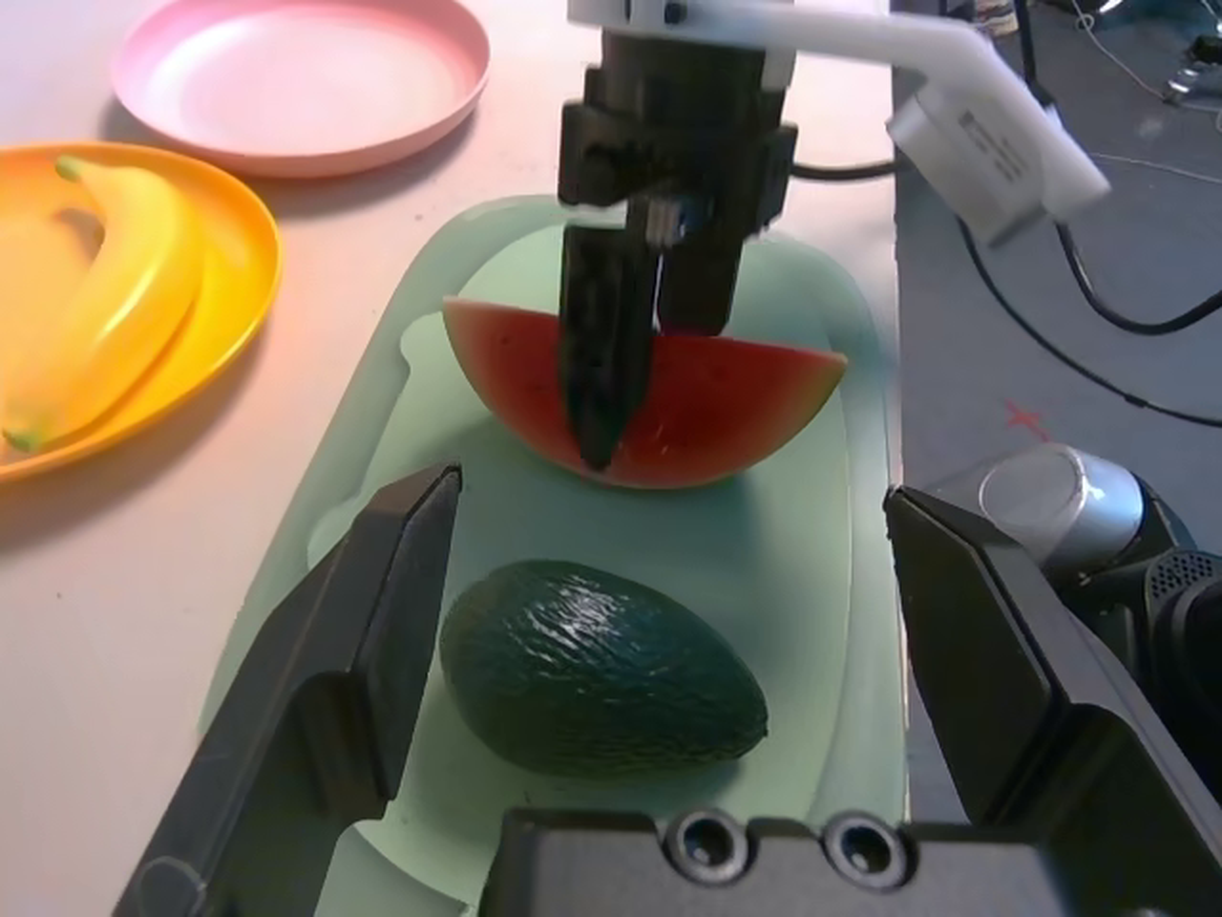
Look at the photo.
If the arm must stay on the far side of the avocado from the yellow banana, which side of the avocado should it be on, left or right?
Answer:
Right.
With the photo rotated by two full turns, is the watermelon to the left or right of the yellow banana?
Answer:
Right.
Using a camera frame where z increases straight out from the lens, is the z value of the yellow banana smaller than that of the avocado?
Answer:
No.
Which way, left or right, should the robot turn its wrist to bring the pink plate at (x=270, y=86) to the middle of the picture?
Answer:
Left.
